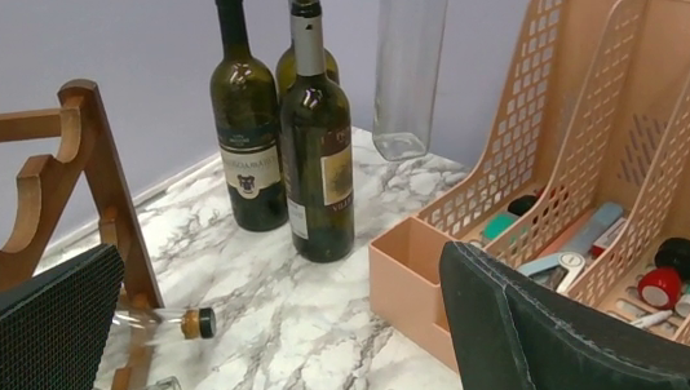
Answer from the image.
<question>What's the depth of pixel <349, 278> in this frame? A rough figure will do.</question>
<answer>63 cm</answer>
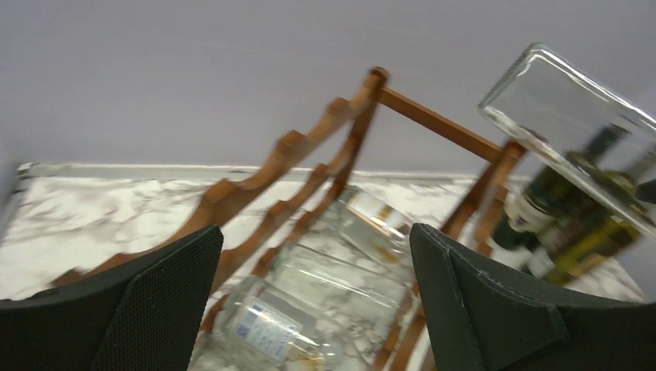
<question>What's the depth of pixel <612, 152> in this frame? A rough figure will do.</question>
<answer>23 cm</answer>
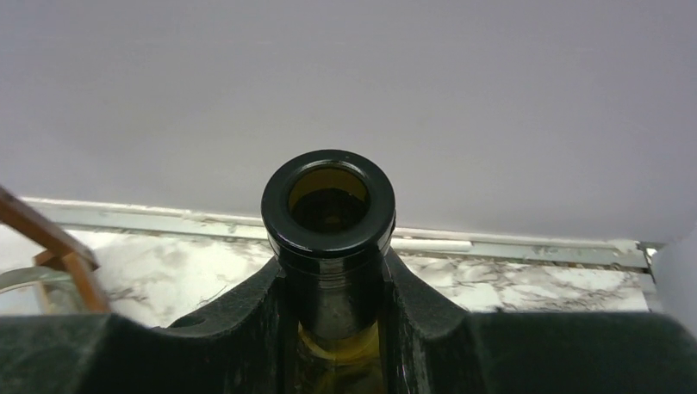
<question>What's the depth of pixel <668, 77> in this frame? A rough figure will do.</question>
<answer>24 cm</answer>
